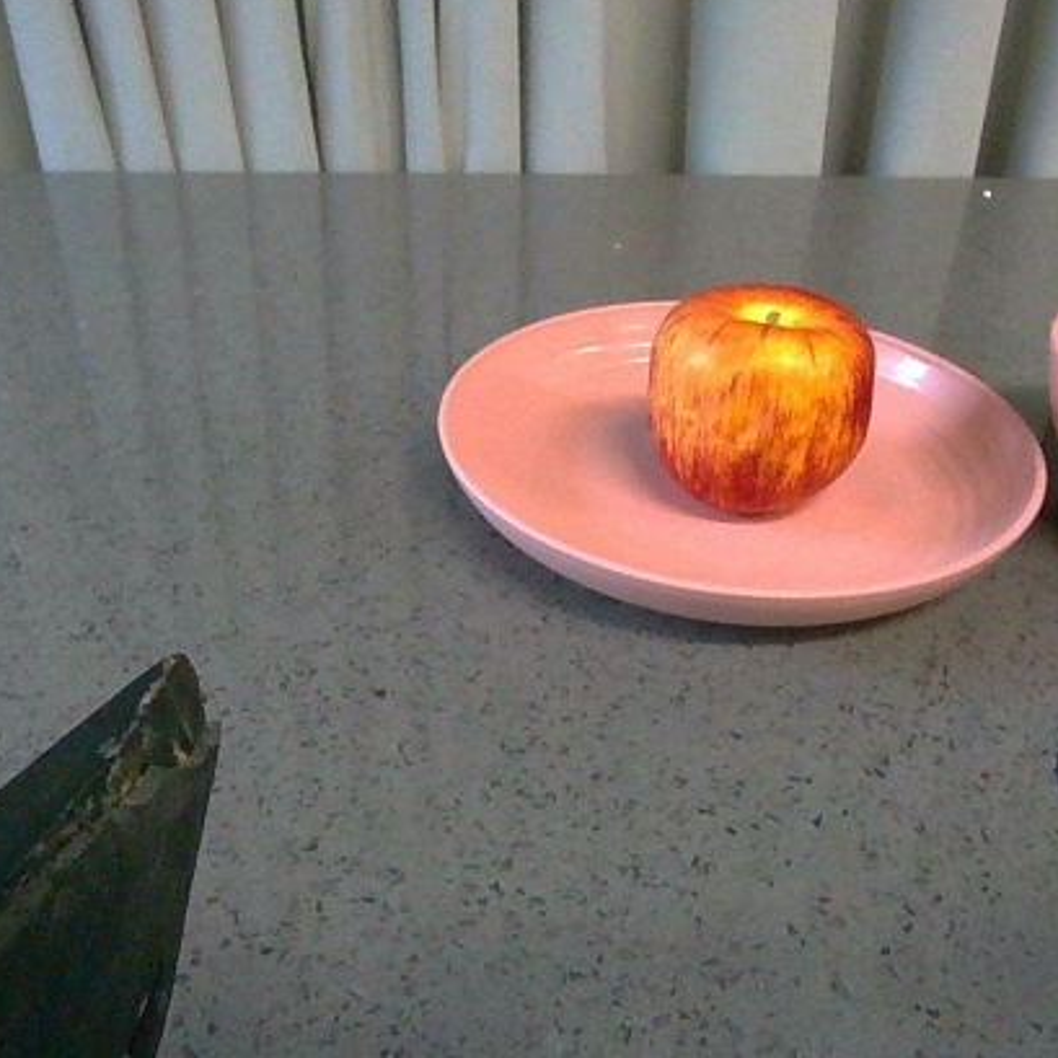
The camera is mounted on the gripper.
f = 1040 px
**Question:** Find the true width of the apple. Measure in centimeters.
**Answer:** 6.5

**Question:** What's the depth to the plate in centimeters?
**Answer:** 35.5

